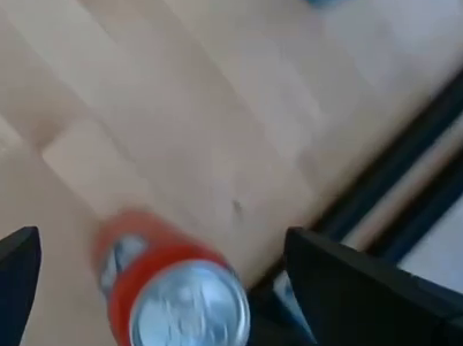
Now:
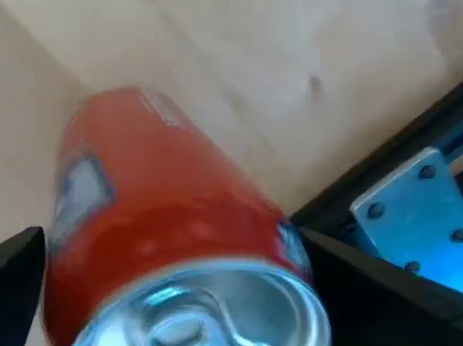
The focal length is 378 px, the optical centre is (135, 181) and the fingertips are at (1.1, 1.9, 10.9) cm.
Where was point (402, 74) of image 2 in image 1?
[290, 200]
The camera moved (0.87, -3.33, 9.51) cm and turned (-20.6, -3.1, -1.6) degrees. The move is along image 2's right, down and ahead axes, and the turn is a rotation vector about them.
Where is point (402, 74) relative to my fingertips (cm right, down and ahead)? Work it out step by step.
Same point in image 1: (290, 200)
Lens distortion: small
With the camera's turn undone = (290, 200) rotated by (20.6, 3.1, 1.6) degrees = (324, 64)
Shift in x = 324 - 402 = -78 px
Pixels from centre = 324 - 135 = 189 px
Depth = (focal length * move right - pixels from centre * move ahead) / shift = (378 * 0.87 - 189 * 9.51) / (-78) = (328.86 - 1797.39) / (-78) = -1468.53 / (-78) = 18.8 cm
Right of the camera: about 13.5 cm
Down from the camera: about -5.4 cm
From the fingertips = (right, down, depth) - fingertips = (13.5, -5.4, 18.8) - (1.1, 1.9, 10.9) = (12.4, -7.3, 7.9) cm
Between the fingers? no
